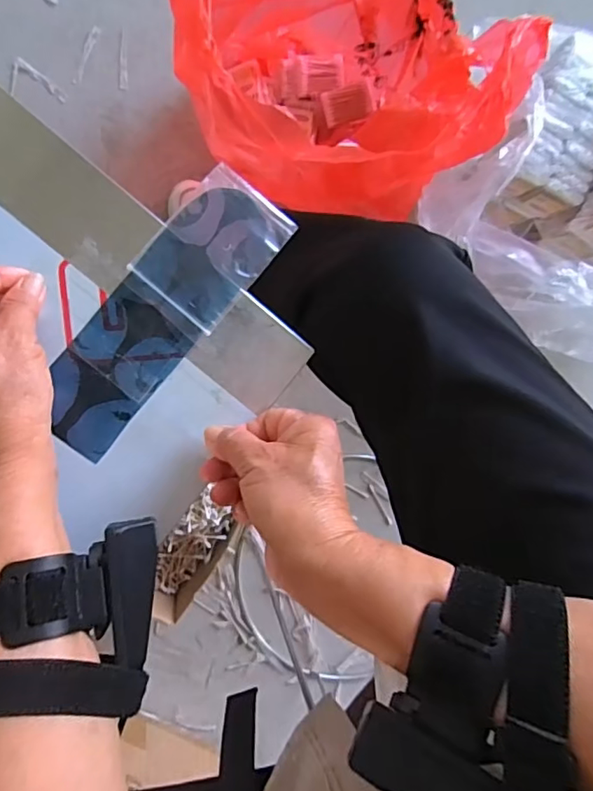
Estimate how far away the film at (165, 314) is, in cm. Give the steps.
Edges: (293, 224), (92, 464)
Real size ≈ 19.9 cm
Size in pixels = √((293 - 92)² + (464 - 224)²) = 313 px
Focal length ≈ 530 px
Distance = focal length · real size / size in pixels = 530 · 19.9 / 313 = 33.7 cm
